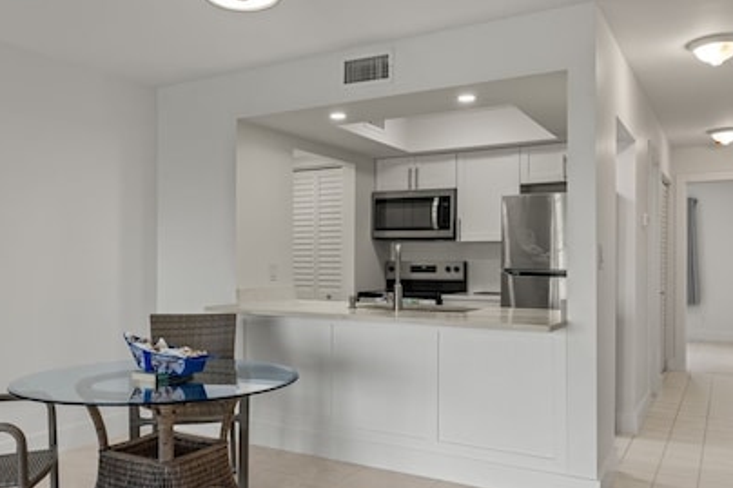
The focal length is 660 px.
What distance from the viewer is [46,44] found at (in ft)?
12.2

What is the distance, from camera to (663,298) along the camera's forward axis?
6.71 metres

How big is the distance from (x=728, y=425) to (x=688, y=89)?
2.45 metres

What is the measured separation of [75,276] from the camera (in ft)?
13.4

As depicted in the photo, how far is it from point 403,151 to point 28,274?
3359 millimetres

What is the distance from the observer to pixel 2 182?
12.1 feet

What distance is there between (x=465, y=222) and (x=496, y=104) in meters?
1.97

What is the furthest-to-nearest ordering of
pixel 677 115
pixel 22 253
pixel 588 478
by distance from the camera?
pixel 677 115, pixel 22 253, pixel 588 478

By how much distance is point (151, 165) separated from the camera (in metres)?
4.65

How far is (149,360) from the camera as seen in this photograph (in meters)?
2.50

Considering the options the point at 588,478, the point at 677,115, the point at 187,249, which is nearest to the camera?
the point at 588,478

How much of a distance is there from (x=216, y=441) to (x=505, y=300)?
9.32ft

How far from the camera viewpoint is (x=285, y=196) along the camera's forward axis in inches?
190

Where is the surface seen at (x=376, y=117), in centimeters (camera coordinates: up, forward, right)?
(82, 434, 6)

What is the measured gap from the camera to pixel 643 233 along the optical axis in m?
5.06

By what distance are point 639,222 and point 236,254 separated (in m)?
2.84

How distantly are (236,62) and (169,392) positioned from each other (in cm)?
245

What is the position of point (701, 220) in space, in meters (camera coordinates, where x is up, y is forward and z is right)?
(0.33, 10.01, 4.87)

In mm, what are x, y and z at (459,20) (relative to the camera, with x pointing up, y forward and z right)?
(1139, 3466, 472)

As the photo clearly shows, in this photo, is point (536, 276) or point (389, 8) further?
point (536, 276)

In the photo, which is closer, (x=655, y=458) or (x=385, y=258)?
(x=655, y=458)

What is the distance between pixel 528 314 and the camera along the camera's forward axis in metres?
3.80

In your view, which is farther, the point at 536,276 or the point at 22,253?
the point at 536,276
